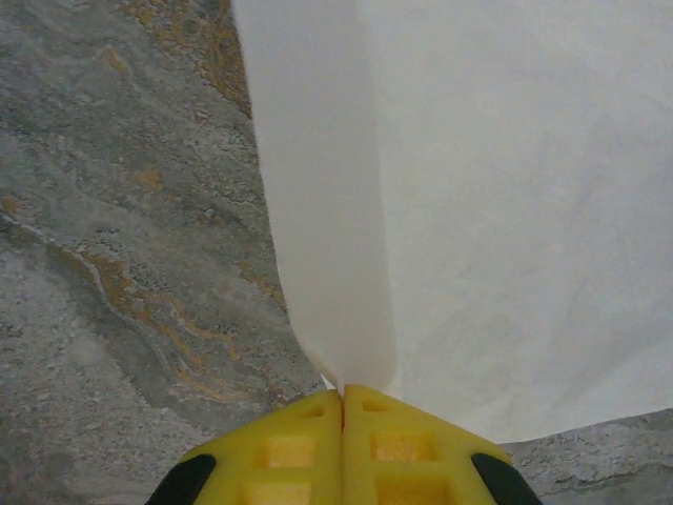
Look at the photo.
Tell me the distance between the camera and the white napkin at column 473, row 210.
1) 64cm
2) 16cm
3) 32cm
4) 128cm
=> 2
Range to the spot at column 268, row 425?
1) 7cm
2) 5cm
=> 1
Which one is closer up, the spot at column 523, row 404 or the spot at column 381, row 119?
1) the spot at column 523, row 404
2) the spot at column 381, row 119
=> 2
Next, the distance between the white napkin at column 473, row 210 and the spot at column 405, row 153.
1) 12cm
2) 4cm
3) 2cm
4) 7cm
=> 2
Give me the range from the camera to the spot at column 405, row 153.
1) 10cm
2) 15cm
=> 2
